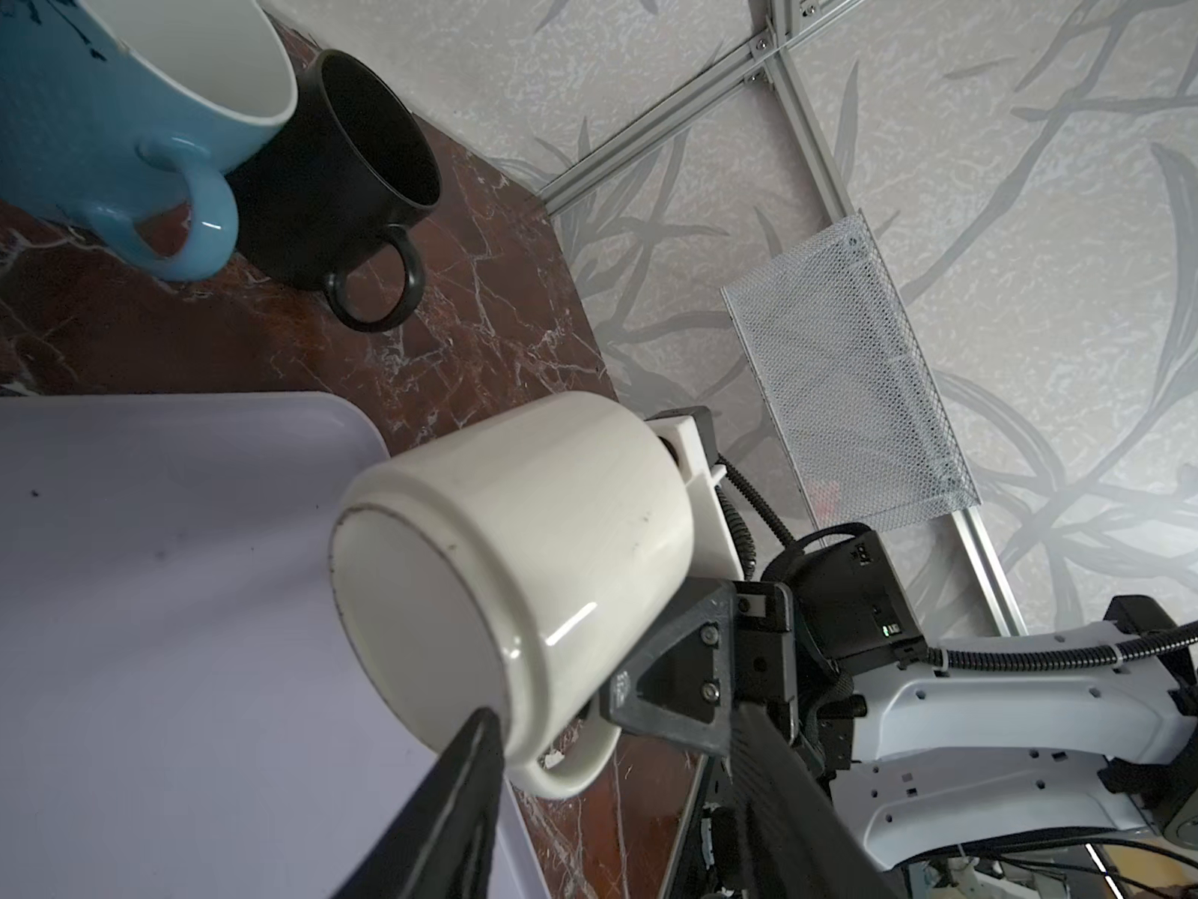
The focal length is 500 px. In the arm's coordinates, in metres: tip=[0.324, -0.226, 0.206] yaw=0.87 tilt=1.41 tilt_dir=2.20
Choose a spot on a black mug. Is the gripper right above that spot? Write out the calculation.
Black mug: at (337, 189)
Spot straight below the gripper: (126, 869)
Offset right in the image ~ -0.089 m (measured parallel to the ground, though from here the point appears right of the landing spot)
Offset up in the image ~ 0.242 m
Image right, in the arm's axes = (cos(yaw), sin(yaw)) = (cos(0.87), sin(0.87)) = (0.645, 0.764)
Image up, in the arm's axes = (-sin(yaw), cos(yaw)) = (-0.764, 0.645)
Move = offset right * image right + offset up * image up = -0.089 * (0.645, 0.764) + 0.242 * (-0.764, 0.645) = (-0.242, 0.088) m
Goal = tip + move = (0.324, -0.226) + (-0.242, 0.088) = (0.082, -0.138) m
Distance to move = sqrt((-0.242)**2 + 0.088**2) = 0.258 m
Lined up (within 0.02 m)? 0.258 >= 0.02, so no
